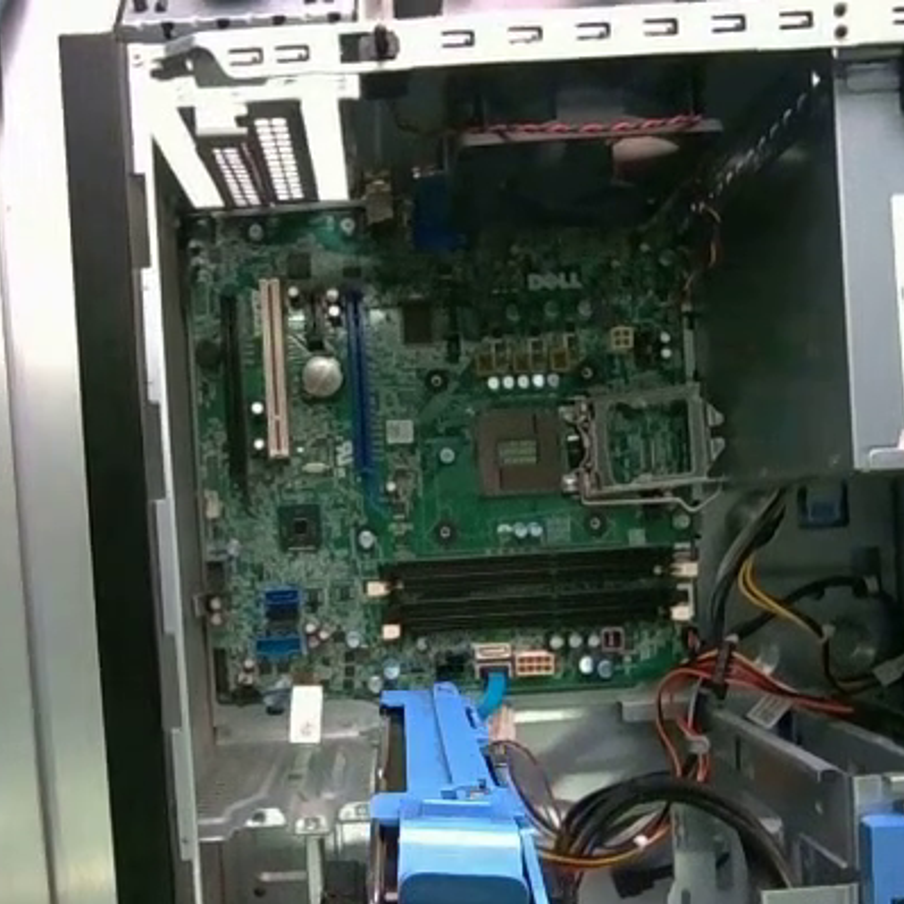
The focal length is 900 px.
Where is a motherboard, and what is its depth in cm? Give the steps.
Location: (455, 432)
Endpoints: (199, 459), (710, 439)
Span in pixels = sqrt((710 - 199)^2 + (459 - 439)^2) = 511 px
Physical span ≈ 24.6 cm
Distance = focal length * physical span / span in pixels = 900 * 24.6 / 511 = 43.3 cm
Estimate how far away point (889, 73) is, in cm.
30.2
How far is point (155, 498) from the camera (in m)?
0.294
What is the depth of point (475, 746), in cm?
18.8
